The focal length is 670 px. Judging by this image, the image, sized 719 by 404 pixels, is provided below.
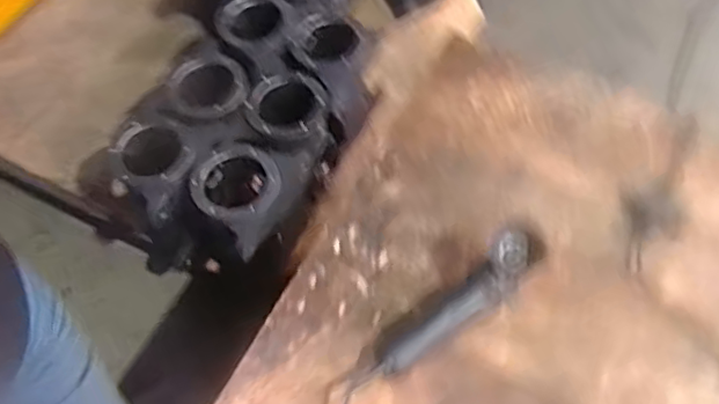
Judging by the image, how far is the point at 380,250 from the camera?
107.3 centimetres

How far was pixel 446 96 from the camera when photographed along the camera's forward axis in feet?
3.939

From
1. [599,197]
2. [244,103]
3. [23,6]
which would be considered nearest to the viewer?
[599,197]

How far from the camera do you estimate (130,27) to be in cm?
181.3

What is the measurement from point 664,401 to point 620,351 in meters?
0.090

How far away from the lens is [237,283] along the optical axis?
1.536 meters

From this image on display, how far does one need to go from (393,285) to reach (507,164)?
0.296 meters

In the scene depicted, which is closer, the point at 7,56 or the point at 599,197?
the point at 599,197

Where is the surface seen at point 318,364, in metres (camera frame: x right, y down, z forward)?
(-0.060, 0.240, 0.973)

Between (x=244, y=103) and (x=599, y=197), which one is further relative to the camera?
(x=244, y=103)

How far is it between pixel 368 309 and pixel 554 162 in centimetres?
41.5

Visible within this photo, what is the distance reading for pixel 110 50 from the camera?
5.882 ft

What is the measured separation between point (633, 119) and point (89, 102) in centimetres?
132.4

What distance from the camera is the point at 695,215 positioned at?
108.1 centimetres

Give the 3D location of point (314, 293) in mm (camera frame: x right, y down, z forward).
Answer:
(-71, 144, 1038)

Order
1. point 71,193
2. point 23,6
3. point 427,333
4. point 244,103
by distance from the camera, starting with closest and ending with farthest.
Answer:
point 427,333
point 244,103
point 71,193
point 23,6

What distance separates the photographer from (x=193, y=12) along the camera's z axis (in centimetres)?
175.5

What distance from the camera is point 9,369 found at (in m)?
0.374

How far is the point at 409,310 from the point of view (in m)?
1.024

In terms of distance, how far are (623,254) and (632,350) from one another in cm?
15.9

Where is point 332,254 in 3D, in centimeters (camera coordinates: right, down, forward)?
(-4.3, 8.5, 107.1)

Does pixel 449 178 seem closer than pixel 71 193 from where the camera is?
Yes

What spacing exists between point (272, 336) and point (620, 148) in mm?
668
